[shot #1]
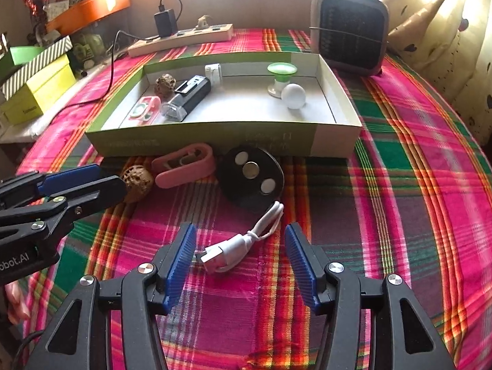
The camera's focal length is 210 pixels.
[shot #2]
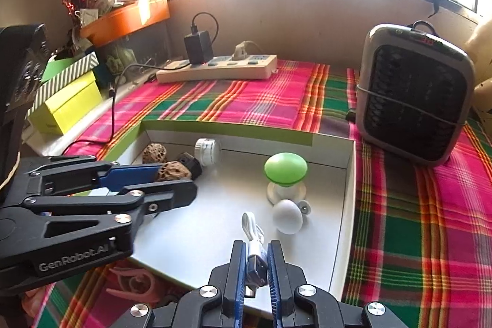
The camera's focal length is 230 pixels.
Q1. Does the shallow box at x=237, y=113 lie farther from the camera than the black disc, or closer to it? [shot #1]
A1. farther

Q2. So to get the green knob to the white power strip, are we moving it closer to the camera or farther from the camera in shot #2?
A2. farther

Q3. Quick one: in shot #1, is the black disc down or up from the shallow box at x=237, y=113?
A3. down

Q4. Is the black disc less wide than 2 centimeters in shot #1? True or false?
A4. false

